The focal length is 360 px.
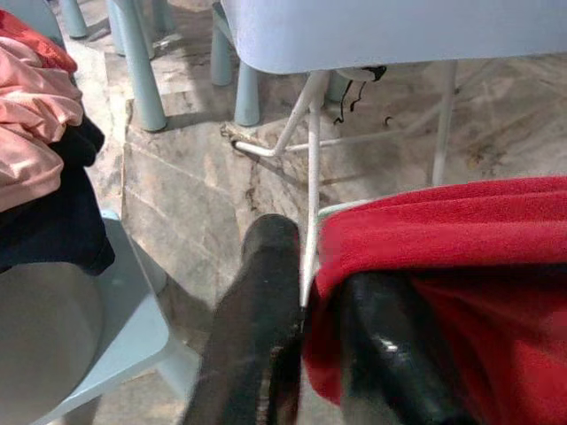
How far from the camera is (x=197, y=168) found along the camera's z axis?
102.3 cm

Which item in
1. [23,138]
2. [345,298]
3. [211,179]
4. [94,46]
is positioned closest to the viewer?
[345,298]

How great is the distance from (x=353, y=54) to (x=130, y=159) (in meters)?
0.953

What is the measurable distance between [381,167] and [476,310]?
1043 mm

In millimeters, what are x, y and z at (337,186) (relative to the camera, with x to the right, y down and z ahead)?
(147, -71, 1021)

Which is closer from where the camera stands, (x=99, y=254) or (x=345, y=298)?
(x=345, y=298)

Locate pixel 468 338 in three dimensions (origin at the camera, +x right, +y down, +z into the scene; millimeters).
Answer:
(39, 27, 76)

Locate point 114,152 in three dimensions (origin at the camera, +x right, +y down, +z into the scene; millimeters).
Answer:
(-491, -169, 1027)

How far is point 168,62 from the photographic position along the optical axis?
1302 millimetres

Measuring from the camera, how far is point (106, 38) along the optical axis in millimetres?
1362

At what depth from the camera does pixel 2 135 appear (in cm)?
24.0

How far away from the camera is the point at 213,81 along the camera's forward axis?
1.260m

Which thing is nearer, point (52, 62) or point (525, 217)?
point (525, 217)

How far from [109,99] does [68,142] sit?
38.88 inches

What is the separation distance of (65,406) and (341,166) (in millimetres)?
849

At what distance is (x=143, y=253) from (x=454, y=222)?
2.427 feet

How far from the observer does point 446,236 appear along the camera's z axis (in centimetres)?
6.7

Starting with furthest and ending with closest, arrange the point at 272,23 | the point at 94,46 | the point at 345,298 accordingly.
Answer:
the point at 94,46, the point at 272,23, the point at 345,298

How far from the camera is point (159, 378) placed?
0.704m

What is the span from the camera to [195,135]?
1.100 meters

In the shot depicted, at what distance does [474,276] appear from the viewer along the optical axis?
0.230 feet

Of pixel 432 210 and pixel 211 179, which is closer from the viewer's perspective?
pixel 432 210
